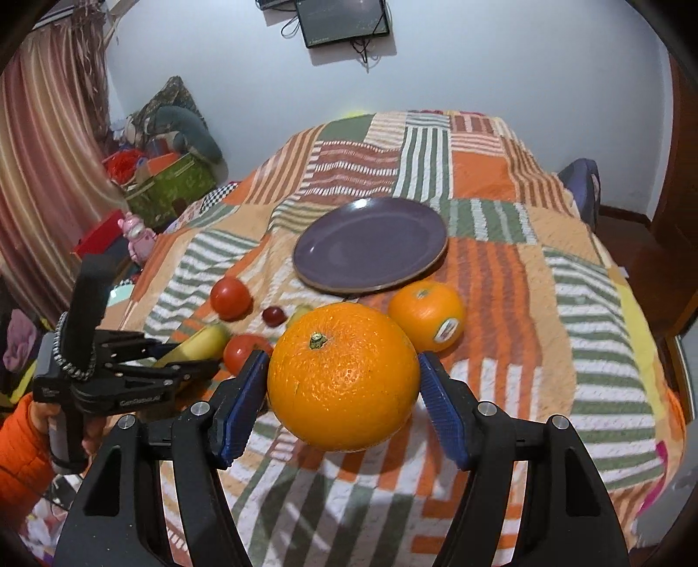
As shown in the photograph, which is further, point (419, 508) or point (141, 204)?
point (141, 204)

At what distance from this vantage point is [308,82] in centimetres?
106.2

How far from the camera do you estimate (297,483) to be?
132mm

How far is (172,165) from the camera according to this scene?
1.199 meters

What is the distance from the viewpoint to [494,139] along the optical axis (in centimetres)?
47.1

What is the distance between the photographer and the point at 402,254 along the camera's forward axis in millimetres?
297

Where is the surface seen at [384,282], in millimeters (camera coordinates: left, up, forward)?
(-43, 7, 263)

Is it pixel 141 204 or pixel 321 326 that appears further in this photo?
pixel 141 204

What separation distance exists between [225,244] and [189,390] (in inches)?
10.81

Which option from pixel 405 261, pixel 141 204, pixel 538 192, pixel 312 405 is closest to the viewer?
pixel 312 405

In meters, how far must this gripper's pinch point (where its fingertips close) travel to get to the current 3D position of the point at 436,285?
0.110

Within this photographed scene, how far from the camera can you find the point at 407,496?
0.116 meters

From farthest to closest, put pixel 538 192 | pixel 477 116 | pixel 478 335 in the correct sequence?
pixel 477 116
pixel 538 192
pixel 478 335

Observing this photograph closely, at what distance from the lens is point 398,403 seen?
0.090 metres

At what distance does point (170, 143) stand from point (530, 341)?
5.797 feet

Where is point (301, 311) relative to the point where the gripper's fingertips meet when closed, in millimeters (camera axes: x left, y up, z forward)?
(35, 17, 103)

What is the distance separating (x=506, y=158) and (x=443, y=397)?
1.789 ft

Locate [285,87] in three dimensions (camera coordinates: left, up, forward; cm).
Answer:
(28.5, 105.1, 109.4)

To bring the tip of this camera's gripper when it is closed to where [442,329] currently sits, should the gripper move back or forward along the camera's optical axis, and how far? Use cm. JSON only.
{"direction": "forward", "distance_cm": 5.0}

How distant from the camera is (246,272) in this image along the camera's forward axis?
0.359m

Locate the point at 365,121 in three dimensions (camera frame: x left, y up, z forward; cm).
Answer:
(-6.2, 41.7, 57.6)

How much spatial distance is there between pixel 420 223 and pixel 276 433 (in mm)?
282

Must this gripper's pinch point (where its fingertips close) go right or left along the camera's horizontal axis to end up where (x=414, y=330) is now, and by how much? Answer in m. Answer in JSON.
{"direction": "right", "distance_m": 0.052}

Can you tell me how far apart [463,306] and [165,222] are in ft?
5.434

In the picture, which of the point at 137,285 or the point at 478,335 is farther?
the point at 137,285

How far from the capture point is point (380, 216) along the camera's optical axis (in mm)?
362

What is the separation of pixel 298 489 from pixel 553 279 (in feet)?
0.979
